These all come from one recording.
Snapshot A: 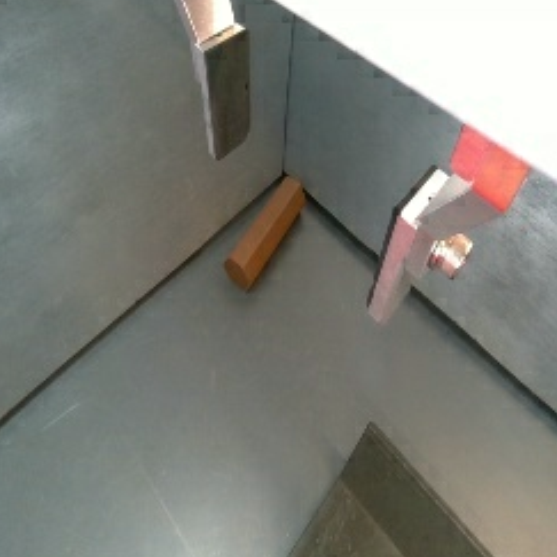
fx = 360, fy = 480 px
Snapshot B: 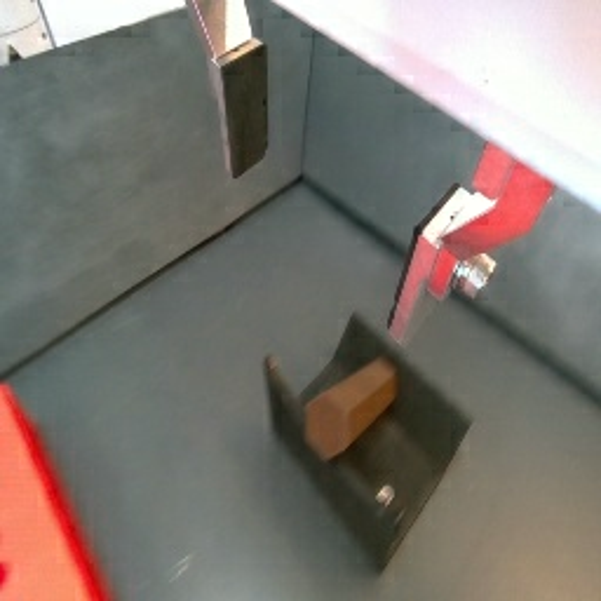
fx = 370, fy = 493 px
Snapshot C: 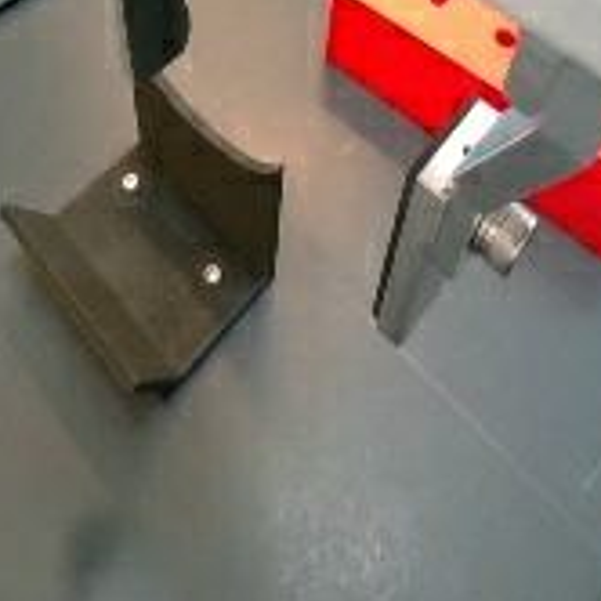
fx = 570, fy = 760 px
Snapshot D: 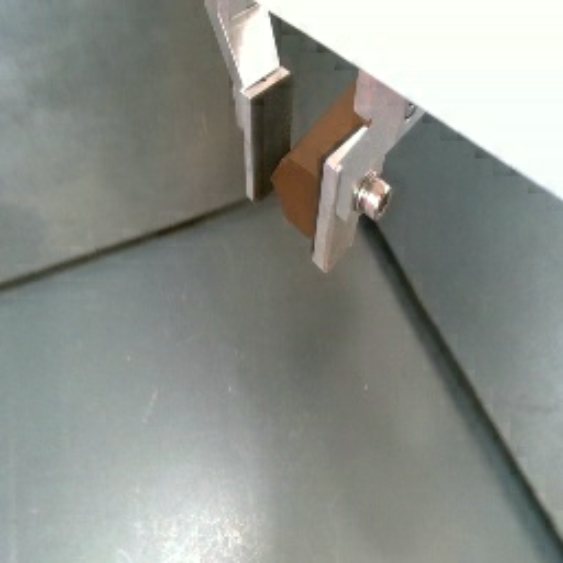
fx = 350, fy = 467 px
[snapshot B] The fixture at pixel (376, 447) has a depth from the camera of 30.0 cm.
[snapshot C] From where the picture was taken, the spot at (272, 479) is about 29.3 cm away.
